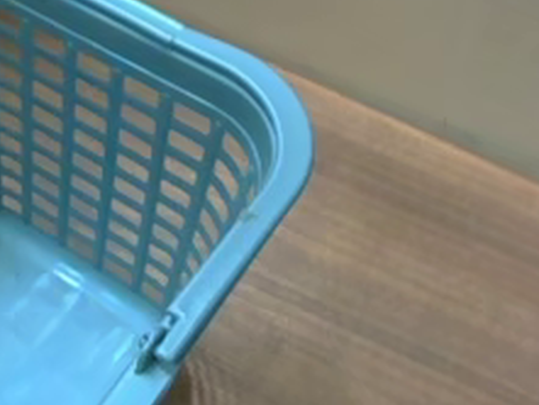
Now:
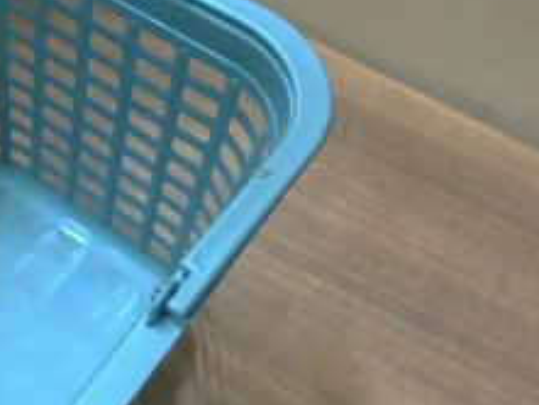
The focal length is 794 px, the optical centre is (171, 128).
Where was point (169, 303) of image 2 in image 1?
[158, 350]
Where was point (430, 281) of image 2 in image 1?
[423, 313]
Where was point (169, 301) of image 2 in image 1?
[158, 347]
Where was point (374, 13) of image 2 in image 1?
[357, 48]
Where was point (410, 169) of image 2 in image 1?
[399, 201]
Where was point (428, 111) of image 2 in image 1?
[414, 142]
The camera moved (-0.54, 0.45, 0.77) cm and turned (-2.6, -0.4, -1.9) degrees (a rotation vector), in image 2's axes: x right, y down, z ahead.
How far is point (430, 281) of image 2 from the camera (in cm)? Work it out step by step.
In image 1: (423, 313)
Lens distortion: small
Without the rotation = (423, 313) rotated by (2.6, 0.4, 1.9) degrees = (421, 284)
Parallax in x = 421 - 430 = -9 px, too small to triangulate
Depth by eye ≈ 65.5 cm
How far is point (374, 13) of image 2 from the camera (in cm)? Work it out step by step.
In image 1: (357, 48)
Lens distortion: small
Without the rotation = (357, 48) rotated by (2.6, 0.4, 1.9) degrees = (367, 18)
Parallax in x = 367 - 374 = -7 px, too small to triangulate
Depth by eye ≈ 78.1 cm
